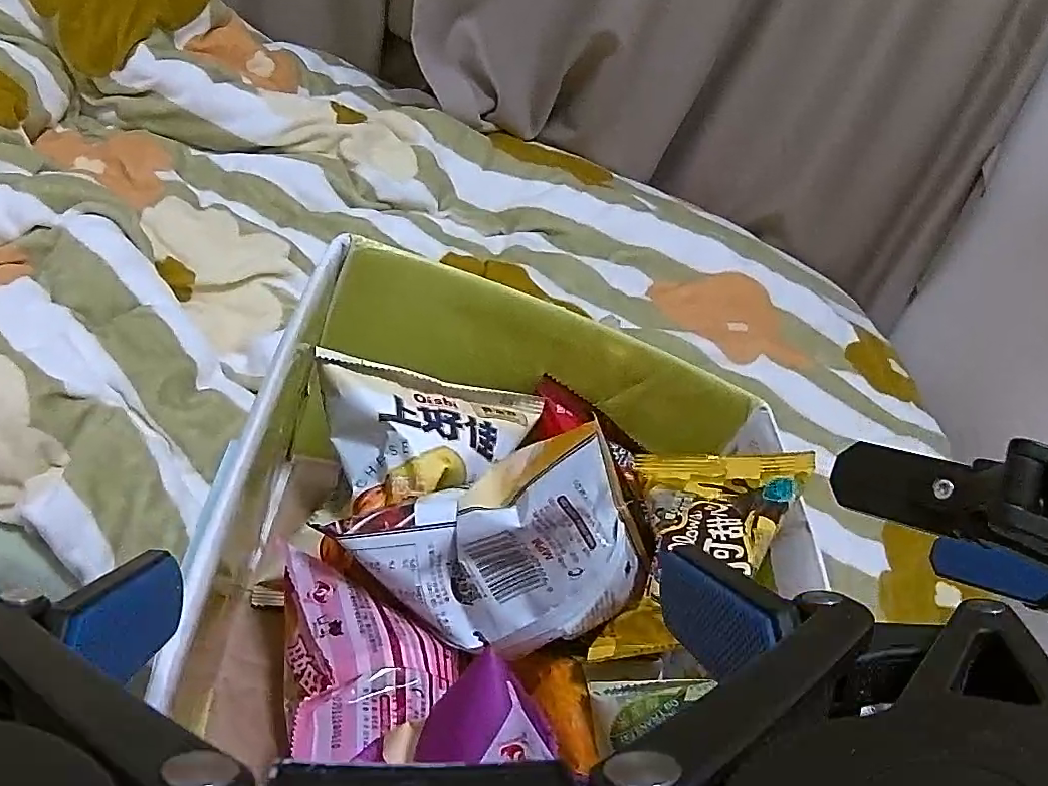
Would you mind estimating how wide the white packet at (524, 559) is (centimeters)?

8.6cm

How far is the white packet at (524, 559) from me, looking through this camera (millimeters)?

257mm

